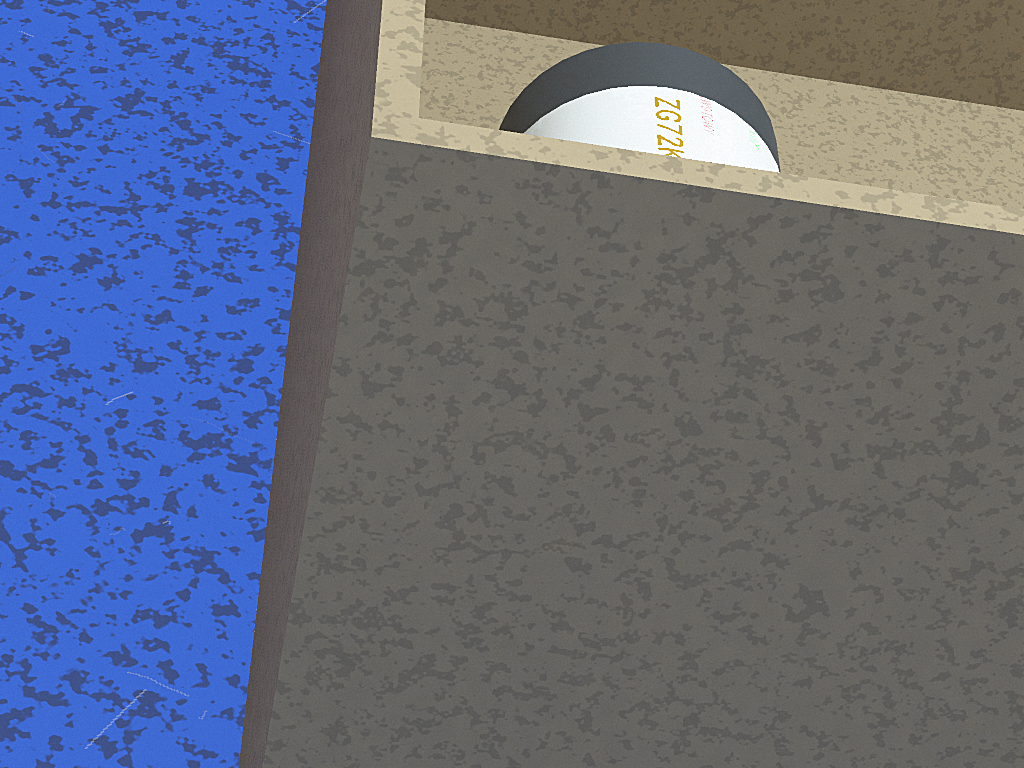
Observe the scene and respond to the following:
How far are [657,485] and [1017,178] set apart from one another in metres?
0.321

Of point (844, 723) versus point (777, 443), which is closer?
point (777, 443)

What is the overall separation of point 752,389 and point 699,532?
0.065ft

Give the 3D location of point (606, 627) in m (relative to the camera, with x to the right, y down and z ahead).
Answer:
(0.010, 0.026, 0.274)

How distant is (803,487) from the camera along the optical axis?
0.261m

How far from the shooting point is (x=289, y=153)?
0.525 m

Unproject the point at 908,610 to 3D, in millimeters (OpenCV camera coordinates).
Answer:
(42, 24, 272)

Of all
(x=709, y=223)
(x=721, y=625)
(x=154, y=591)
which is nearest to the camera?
(x=709, y=223)

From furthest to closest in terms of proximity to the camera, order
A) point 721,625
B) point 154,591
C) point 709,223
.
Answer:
point 154,591 > point 721,625 > point 709,223

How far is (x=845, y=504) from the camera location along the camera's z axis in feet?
0.860

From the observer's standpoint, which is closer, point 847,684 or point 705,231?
point 705,231

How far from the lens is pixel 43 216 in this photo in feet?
1.620

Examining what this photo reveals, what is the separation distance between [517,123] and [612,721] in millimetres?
209

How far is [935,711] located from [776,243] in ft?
0.223

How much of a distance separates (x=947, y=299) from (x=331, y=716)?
85 millimetres

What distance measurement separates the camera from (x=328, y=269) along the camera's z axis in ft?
0.988

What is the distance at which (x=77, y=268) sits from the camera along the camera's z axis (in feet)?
1.586

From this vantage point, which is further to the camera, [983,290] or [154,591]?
[154,591]

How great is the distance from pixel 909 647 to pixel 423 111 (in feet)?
0.934

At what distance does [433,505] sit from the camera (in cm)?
26.3

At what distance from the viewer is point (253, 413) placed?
46.1 centimetres

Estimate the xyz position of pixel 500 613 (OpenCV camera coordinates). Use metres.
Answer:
(-0.001, 0.025, 0.273)

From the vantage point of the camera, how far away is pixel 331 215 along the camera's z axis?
0.319 meters
